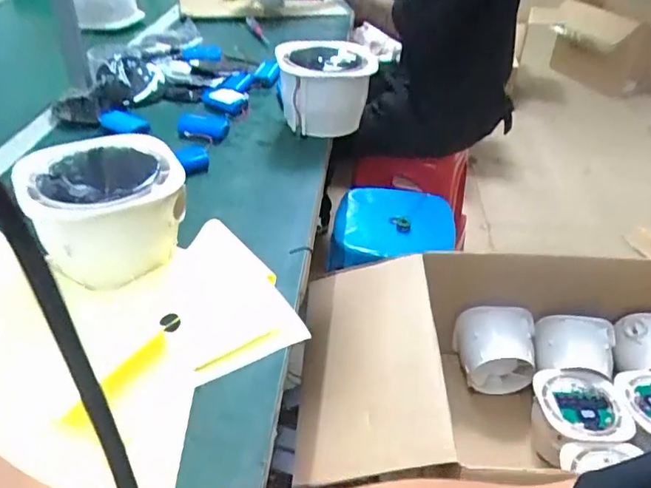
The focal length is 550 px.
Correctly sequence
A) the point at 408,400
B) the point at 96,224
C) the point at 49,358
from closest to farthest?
the point at 96,224 → the point at 49,358 → the point at 408,400

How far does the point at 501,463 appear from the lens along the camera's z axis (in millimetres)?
907

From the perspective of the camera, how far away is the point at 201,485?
1.267 feet

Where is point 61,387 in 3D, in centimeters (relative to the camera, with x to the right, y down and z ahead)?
(-25.3, 13.8, 53.9)

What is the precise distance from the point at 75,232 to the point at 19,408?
0.177 metres

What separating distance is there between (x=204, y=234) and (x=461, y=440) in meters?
0.619

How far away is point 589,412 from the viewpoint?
0.850 meters

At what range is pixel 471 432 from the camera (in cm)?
93.8

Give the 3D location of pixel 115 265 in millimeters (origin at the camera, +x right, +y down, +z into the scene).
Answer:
(-193, 19, 512)

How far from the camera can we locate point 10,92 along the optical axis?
89.9 centimetres

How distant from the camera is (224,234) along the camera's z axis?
559 mm

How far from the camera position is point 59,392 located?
0.535 meters

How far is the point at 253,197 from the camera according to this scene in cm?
64.7

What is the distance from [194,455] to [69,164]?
0.286 meters

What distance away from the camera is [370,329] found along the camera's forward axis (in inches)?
30.08

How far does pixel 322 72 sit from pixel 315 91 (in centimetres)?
3.2

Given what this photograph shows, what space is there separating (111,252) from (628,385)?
2.714 feet

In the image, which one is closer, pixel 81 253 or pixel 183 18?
pixel 81 253

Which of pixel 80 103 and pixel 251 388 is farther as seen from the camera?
pixel 80 103

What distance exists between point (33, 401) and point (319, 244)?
4.344 ft

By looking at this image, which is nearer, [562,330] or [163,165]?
[163,165]

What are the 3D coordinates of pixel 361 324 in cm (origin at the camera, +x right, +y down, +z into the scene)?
(5.1, 11.4, 77.2)

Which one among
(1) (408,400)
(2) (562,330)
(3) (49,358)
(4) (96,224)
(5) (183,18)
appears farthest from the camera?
(5) (183,18)
